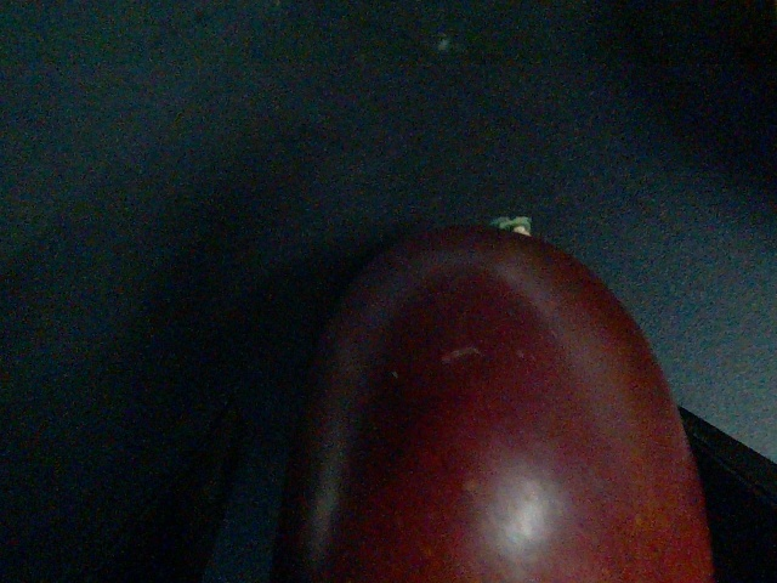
distance, fingertips to the dark red mango: 4.0 cm
